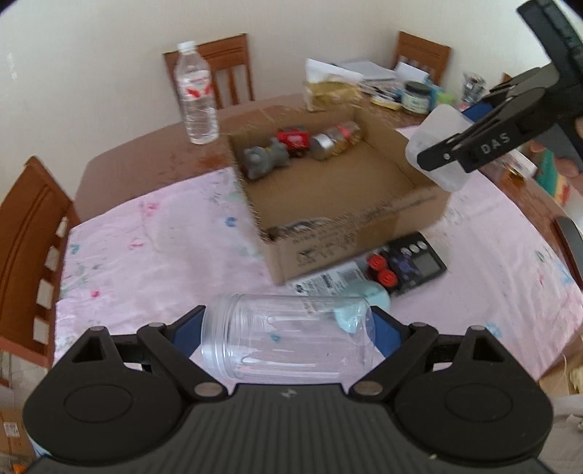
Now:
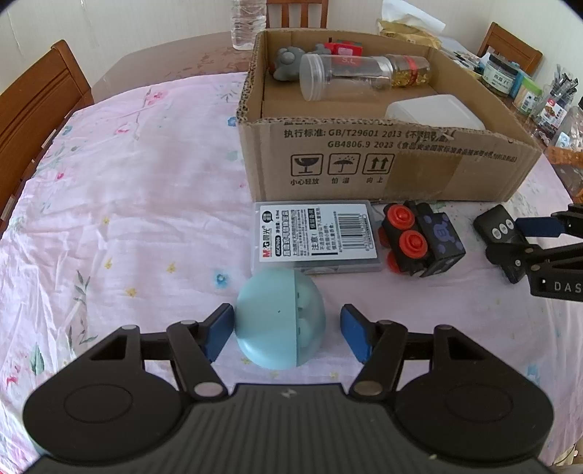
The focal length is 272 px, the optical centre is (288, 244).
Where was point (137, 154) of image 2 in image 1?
[166, 266]
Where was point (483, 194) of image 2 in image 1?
[418, 227]
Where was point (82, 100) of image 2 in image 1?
[69, 214]
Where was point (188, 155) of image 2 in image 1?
[210, 259]
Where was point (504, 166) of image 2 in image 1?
[429, 203]
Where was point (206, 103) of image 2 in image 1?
[200, 208]
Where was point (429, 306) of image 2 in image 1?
[404, 311]
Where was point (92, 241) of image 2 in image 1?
hidden
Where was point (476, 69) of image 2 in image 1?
[395, 99]
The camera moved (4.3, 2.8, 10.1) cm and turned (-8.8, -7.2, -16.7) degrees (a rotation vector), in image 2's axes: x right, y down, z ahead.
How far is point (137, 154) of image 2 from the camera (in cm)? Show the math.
Same point in image 1: (166, 266)
Lens distortion: too large to triangulate
Depth ≈ 23.0 cm
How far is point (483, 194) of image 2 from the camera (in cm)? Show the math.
Same point in image 1: (418, 227)
Lens distortion: too large to triangulate
Depth ≈ 19.0 cm
